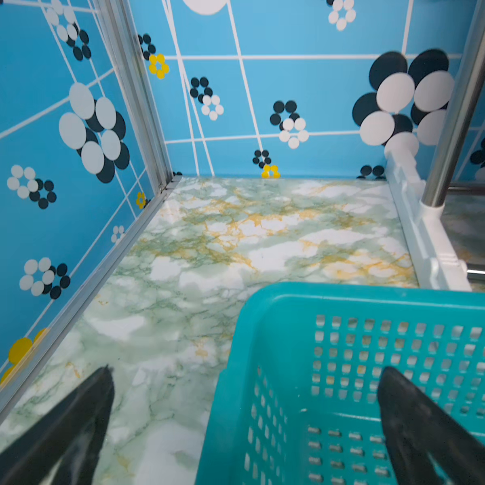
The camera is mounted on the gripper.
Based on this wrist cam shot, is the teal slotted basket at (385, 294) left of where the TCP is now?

No

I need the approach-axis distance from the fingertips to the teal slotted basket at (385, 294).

8.0 centimeters

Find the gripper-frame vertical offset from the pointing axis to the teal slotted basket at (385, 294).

3.0 centimeters down

